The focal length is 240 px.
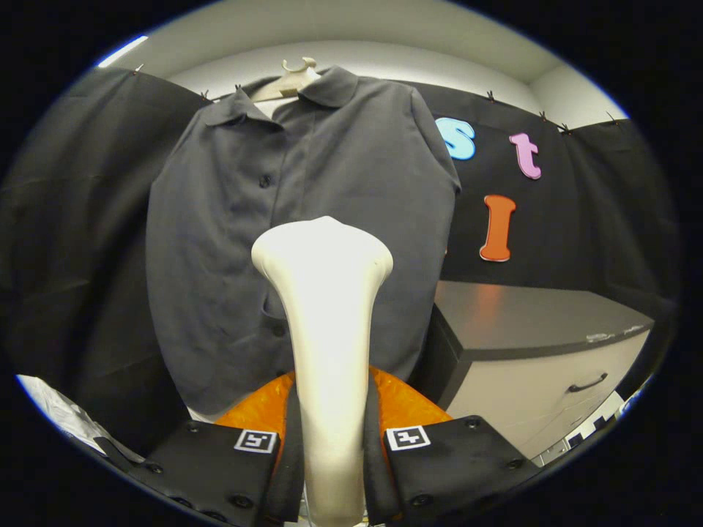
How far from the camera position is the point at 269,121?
260mm

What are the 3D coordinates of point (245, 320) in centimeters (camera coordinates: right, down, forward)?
(-13.6, 8.4, 28.1)

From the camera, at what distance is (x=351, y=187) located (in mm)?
272

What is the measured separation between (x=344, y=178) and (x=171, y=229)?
270 mm

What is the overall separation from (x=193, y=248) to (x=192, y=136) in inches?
9.41

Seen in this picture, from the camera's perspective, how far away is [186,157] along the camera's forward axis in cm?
29.2

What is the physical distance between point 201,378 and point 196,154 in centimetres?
43.6

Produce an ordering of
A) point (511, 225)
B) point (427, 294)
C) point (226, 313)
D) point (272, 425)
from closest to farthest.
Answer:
point (272, 425) → point (427, 294) → point (226, 313) → point (511, 225)

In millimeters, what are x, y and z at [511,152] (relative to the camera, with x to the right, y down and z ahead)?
(821, -649, 883)

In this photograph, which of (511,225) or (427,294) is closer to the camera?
(427,294)

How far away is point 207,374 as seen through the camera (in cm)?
30.4

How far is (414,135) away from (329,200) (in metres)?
0.16

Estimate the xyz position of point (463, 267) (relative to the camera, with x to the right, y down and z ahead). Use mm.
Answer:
(497, 16, 986)

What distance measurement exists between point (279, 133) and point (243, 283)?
0.24m

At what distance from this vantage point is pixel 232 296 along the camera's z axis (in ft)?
0.93

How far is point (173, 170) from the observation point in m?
0.29

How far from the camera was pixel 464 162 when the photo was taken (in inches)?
36.13

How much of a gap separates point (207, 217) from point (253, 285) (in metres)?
0.13

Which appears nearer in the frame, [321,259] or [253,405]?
[253,405]

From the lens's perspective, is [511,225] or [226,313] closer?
[226,313]

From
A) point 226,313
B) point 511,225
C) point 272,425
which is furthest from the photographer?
point 511,225

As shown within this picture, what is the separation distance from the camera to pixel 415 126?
0.28 m

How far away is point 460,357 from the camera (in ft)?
0.73
